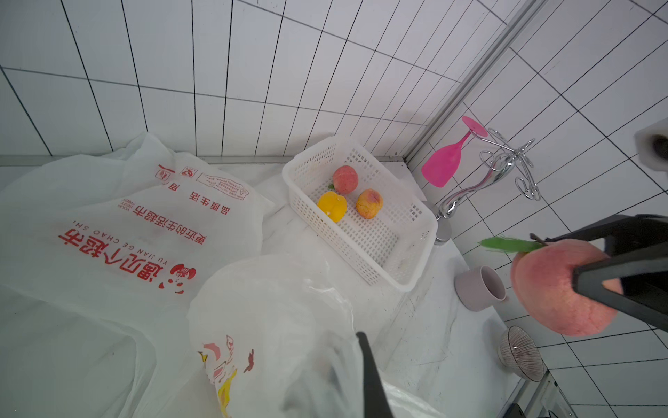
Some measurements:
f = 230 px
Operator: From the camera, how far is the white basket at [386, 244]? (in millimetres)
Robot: 628 millimetres.
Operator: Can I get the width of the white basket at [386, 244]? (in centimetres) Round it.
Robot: 35 centimetres.
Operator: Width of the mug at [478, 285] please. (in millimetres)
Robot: 121 millimetres.
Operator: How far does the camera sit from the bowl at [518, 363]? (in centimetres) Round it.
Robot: 59 centimetres.
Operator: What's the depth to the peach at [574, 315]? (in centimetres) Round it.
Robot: 17 centimetres.
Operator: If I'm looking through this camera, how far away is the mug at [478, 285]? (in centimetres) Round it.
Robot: 60 centimetres.
